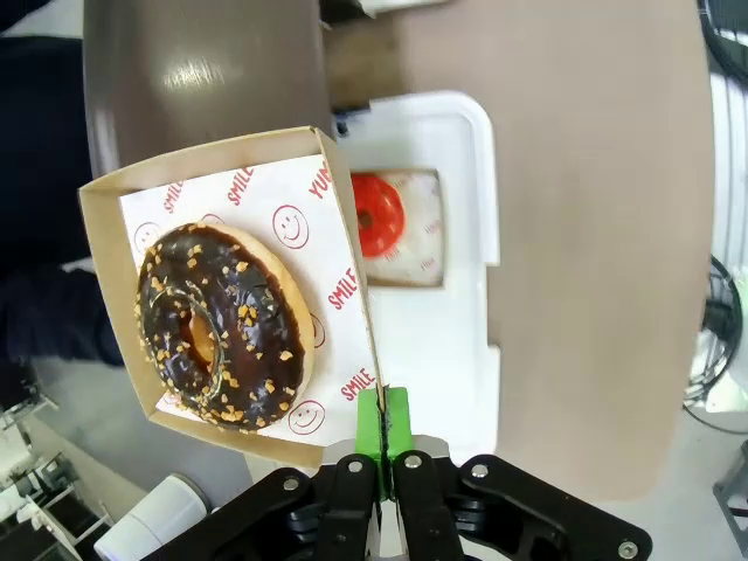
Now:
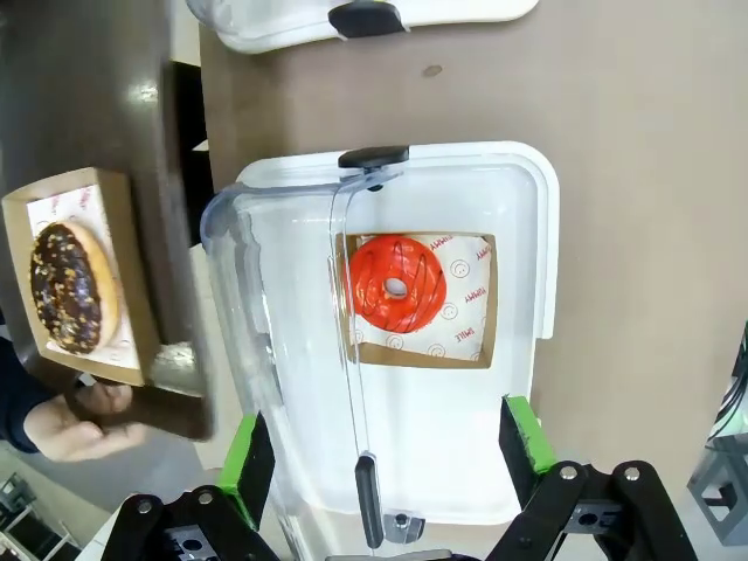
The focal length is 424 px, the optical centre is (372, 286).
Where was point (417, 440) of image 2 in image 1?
[392, 364]
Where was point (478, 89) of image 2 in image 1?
[425, 54]
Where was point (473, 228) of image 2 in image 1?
[421, 164]
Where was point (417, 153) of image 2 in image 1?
[377, 105]
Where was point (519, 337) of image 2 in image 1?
[471, 261]
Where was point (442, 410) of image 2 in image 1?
[411, 334]
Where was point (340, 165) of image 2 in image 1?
hidden
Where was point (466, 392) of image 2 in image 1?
[431, 316]
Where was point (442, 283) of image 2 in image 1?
[398, 209]
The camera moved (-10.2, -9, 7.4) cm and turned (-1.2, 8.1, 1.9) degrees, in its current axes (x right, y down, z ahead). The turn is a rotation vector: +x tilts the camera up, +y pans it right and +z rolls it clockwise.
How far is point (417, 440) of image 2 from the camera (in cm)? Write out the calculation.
Match in image 1: (392, 364)
Lens distortion: too large to triangulate
Estimated depth ≈ 47.5 cm
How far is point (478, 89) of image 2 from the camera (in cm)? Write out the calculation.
Match in image 1: (425, 54)
Lens distortion: too large to triangulate
Estimated depth ≈ 33.7 cm
